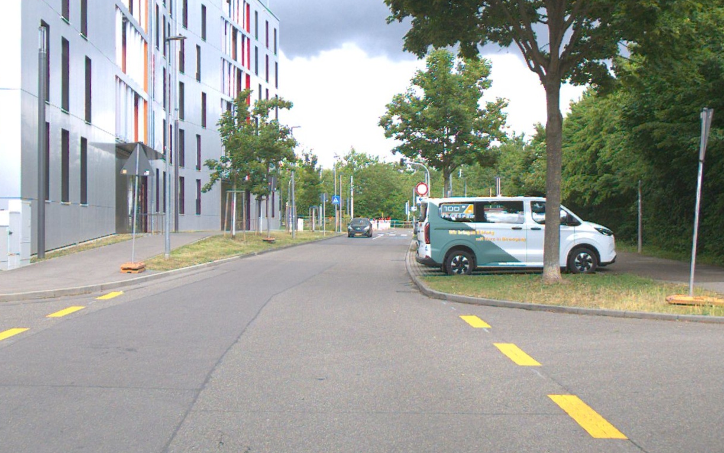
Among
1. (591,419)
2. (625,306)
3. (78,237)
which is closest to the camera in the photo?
(591,419)

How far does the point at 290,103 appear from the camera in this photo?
4081 cm

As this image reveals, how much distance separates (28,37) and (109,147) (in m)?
11.7

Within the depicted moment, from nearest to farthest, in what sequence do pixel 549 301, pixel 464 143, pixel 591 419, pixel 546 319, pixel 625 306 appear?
pixel 591 419 < pixel 546 319 < pixel 625 306 < pixel 549 301 < pixel 464 143

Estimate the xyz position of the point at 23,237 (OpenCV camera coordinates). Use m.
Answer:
(-8.40, 0.26, 23.31)

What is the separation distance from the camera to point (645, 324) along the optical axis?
511 inches

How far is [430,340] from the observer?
38.1ft

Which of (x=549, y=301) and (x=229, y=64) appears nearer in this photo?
(x=549, y=301)

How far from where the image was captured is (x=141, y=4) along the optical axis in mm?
44722

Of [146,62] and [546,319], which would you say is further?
[146,62]

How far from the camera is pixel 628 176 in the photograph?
34.3 meters

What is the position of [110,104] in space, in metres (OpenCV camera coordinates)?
(-9.96, -4.59, 37.26)

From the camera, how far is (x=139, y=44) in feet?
147

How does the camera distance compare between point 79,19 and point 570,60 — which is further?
point 79,19

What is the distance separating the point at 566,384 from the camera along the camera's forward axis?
8.87 metres

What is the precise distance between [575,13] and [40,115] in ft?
52.4

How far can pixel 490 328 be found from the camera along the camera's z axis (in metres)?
12.8

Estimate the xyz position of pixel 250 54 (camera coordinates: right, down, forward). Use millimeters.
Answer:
(-8994, -13201, 76546)

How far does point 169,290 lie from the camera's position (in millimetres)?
19668

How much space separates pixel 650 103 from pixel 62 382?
22836 millimetres

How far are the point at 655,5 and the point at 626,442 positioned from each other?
10.0 meters

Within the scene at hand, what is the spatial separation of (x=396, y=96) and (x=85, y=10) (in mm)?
16834

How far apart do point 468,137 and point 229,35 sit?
104 feet
